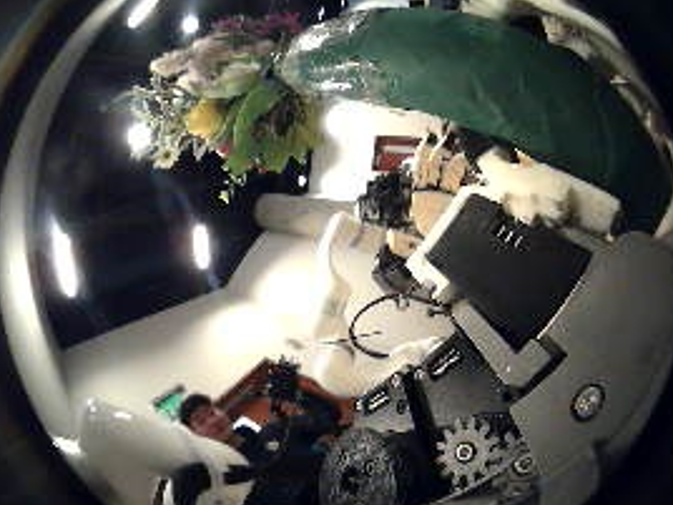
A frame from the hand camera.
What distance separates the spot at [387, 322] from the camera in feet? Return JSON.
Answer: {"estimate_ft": 6.9}
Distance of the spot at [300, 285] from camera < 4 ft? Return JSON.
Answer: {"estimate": false}
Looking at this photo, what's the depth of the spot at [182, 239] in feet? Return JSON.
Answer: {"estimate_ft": 7.5}
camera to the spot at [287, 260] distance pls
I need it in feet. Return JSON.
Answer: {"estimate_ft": 9.7}
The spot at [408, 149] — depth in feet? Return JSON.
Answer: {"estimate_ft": 12.4}
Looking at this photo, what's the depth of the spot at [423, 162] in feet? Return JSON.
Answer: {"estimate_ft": 0.8}
